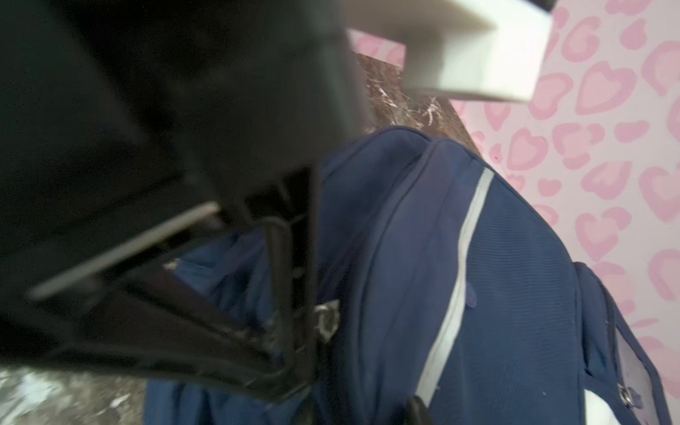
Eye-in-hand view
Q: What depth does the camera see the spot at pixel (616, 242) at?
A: It's roughly 40.7 cm from the lens.
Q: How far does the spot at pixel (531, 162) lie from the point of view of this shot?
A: 51.5 cm.
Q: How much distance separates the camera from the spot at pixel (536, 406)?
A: Its depth is about 13.9 cm.
